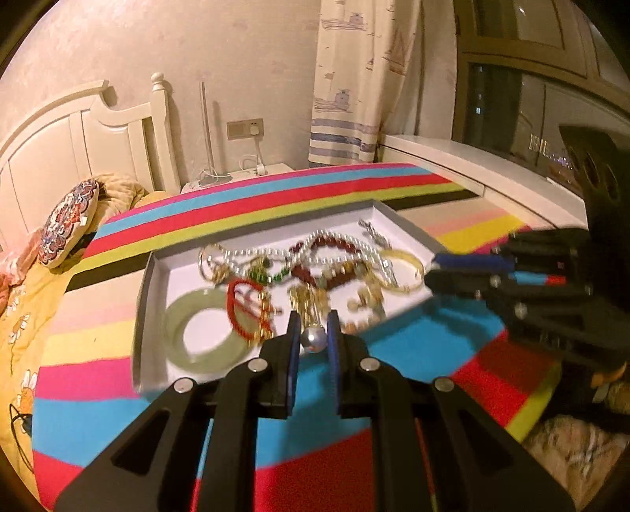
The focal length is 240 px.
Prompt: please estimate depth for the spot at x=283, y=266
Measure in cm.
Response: 25.0 cm

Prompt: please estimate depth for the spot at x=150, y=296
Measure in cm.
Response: 18.9 cm

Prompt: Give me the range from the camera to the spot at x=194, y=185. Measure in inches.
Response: 37.0 in

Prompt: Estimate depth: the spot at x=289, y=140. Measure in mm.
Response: 1102 mm

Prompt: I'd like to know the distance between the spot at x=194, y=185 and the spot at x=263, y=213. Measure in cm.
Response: 77.5 cm

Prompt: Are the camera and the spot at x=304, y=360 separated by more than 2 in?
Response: yes

